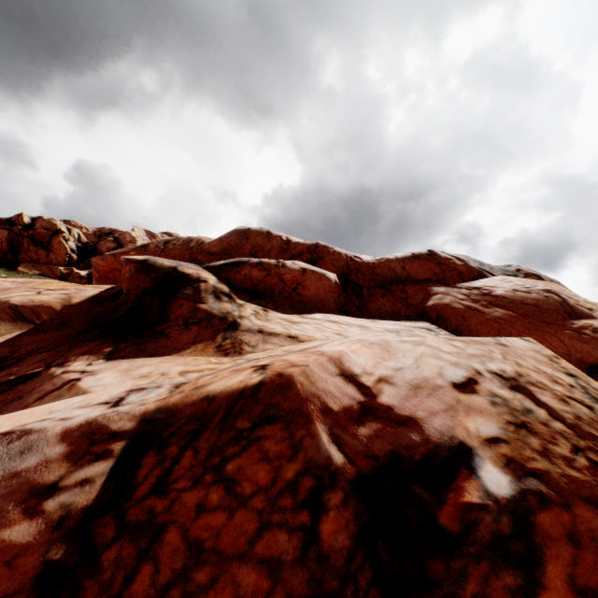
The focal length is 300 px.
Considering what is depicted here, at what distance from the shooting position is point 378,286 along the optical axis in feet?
59.4

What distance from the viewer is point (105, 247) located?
2739 inches

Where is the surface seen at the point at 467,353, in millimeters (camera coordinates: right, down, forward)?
(3336, 1081, 5914)

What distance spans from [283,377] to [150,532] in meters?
2.38

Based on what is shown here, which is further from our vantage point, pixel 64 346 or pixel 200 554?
pixel 64 346

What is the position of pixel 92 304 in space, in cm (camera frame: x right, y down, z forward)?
(-1019, 25, 1478)

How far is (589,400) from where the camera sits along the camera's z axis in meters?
5.18

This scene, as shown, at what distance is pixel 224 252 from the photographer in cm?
1975

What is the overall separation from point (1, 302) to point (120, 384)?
32.7ft

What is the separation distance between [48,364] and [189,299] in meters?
4.92

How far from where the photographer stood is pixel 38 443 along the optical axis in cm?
450

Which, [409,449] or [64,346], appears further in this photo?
[64,346]

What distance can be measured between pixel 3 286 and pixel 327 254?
1864cm

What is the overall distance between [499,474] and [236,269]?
44.8 feet

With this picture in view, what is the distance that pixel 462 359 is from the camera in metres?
5.70

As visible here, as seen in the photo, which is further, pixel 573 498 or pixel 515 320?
pixel 515 320

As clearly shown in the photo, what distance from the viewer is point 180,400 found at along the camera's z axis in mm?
5074

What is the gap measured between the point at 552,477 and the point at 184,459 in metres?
4.52

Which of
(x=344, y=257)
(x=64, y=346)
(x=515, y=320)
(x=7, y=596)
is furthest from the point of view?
(x=344, y=257)

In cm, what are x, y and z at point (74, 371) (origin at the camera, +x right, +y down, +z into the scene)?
(-663, 214, 883)

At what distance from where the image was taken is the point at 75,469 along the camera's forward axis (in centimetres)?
427

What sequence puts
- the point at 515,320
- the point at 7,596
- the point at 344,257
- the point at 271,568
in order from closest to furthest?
the point at 271,568 < the point at 7,596 < the point at 515,320 < the point at 344,257

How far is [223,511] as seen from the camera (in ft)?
10.9
